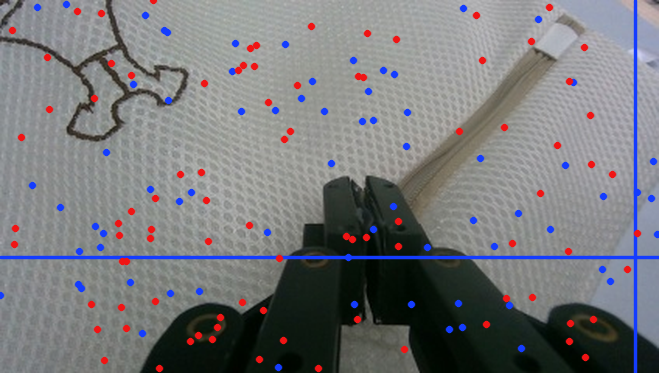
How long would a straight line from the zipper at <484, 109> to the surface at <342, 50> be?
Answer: That's roughly 68 millimetres.
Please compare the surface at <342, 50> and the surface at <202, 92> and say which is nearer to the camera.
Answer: The surface at <202, 92> is closest.
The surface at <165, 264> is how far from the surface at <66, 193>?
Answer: The distance is about 33 millimetres.
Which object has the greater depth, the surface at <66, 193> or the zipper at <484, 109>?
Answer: The zipper at <484, 109> is further.
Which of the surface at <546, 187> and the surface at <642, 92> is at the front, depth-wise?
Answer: The surface at <546, 187>, by the look of it.
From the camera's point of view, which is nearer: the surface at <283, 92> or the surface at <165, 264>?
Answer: It looks like the surface at <165, 264> is nearer.
